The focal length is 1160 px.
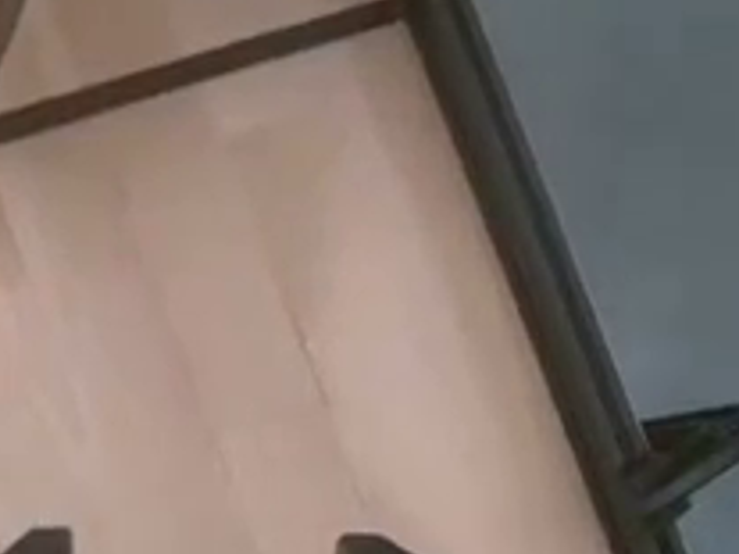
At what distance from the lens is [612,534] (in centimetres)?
49.6

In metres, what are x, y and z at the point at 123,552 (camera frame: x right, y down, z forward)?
(-0.088, 0.098, 0.403)

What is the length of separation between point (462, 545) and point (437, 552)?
12 mm

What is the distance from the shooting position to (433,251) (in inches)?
19.47

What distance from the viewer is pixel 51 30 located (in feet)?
1.44

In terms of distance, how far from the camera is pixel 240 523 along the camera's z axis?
1.401ft

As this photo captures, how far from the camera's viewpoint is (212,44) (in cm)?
47.0

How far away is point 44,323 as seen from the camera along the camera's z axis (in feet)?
1.34

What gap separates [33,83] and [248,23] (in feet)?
0.31

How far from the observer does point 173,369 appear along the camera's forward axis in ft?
1.41

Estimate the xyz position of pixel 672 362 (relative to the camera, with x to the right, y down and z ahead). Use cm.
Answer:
(37.3, 11.4, 158.6)

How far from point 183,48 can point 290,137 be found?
0.181 ft

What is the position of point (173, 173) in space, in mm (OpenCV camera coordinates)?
(-76, -40, 448)

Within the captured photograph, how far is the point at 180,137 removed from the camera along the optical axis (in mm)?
453

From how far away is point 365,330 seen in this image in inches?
18.54

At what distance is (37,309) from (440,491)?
175 mm
